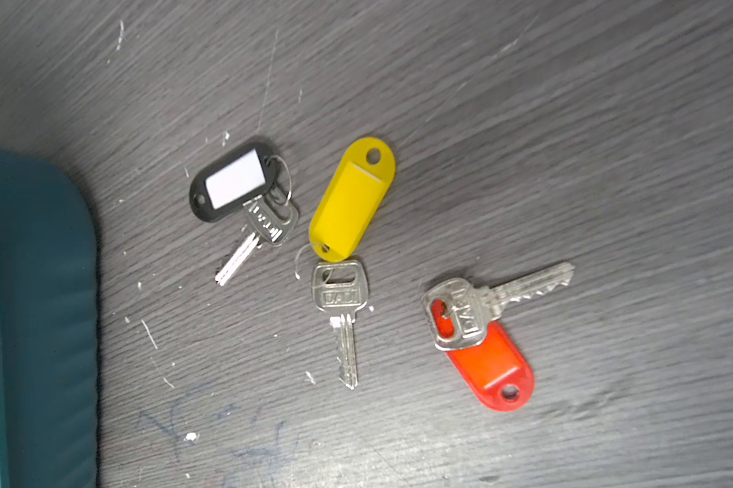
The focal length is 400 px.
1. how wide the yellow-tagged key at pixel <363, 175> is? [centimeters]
2
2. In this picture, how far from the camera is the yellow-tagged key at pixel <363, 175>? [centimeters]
16
